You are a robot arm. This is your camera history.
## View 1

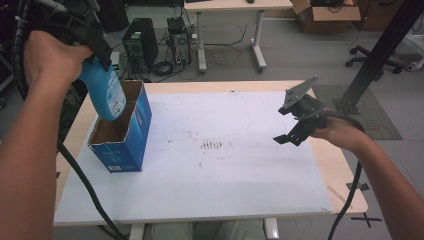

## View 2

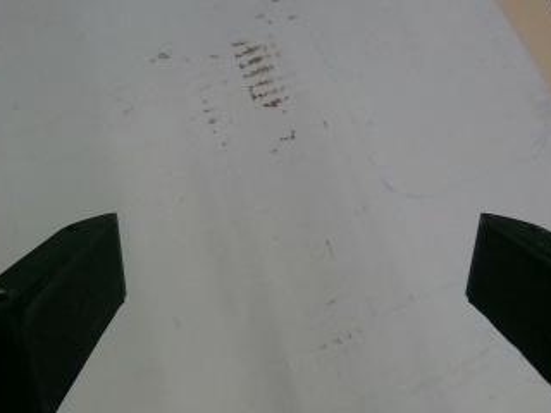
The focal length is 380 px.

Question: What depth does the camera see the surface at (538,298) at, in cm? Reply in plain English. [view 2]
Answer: Maybe 8 centimetres.

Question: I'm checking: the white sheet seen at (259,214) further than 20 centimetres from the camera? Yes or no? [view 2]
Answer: yes

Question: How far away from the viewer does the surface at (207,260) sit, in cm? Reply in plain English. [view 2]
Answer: It's 27 centimetres away.

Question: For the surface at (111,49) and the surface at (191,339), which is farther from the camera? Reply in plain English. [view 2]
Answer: The surface at (111,49).

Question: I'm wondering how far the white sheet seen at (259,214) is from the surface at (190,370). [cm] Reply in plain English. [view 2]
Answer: About 12 centimetres.

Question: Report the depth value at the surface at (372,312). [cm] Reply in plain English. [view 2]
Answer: About 28 centimetres from the camera.

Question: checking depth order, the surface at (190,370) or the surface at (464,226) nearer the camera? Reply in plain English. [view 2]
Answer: The surface at (190,370) is closer.

